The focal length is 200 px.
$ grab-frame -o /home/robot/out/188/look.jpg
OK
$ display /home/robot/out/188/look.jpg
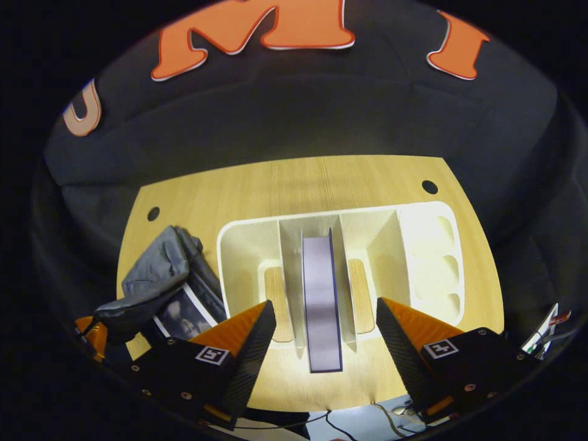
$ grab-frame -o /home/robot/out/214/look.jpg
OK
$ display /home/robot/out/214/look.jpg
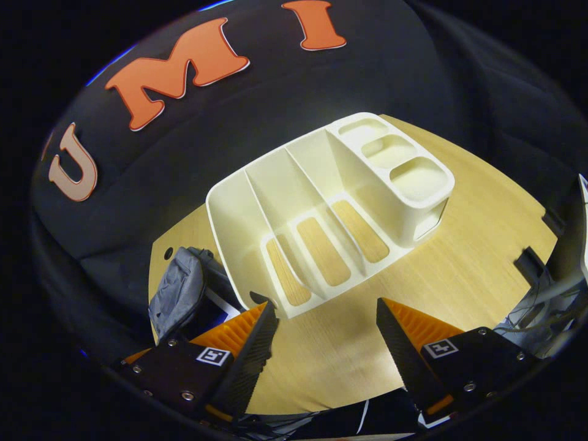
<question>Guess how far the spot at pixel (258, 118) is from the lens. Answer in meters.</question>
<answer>~0.544 meters.</answer>
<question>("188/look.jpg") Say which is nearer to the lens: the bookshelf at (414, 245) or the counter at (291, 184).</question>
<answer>The bookshelf.</answer>
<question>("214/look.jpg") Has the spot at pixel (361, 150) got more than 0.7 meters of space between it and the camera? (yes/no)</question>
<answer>No.</answer>
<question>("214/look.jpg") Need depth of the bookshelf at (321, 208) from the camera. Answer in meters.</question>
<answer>~0.444 meters.</answer>
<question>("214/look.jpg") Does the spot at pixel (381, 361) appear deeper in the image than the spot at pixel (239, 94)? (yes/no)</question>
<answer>No.</answer>
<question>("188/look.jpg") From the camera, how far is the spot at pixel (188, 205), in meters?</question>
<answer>~0.545 meters.</answer>
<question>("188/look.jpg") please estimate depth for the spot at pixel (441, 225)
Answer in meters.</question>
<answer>~0.235 meters.</answer>
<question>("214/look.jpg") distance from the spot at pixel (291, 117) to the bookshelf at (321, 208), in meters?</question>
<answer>~0.399 meters.</answer>
